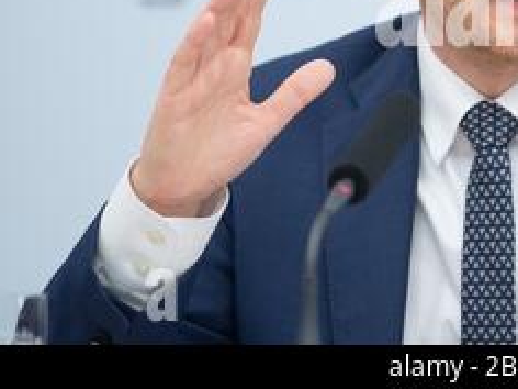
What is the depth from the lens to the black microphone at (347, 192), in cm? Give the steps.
Edges: (408, 92), (297, 343)
Real span parallel to the image plane ≈ 17.8 cm
Span in the image = sqrt((408 - 297)^2 + (343 - 92)^2) = 274 px
Focal length ≈ 6680 px
Distance from the camera = focal length * real span / span in the image = 6680 * 17.8 / 274 = 434.0 cm
